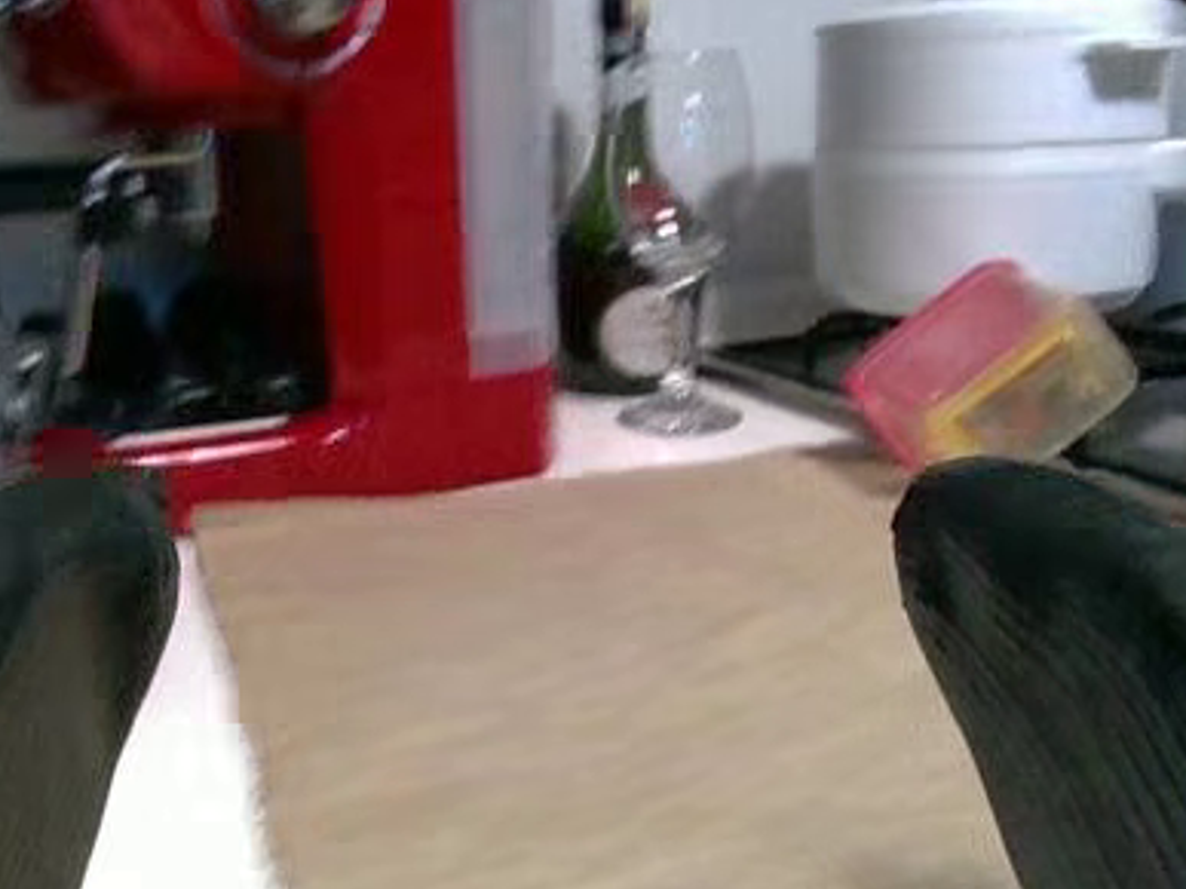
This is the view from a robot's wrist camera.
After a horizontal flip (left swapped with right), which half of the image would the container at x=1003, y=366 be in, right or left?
left
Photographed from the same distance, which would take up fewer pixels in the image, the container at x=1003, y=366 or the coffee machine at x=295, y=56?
the container
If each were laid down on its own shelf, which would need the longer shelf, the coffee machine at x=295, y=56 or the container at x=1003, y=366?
the coffee machine
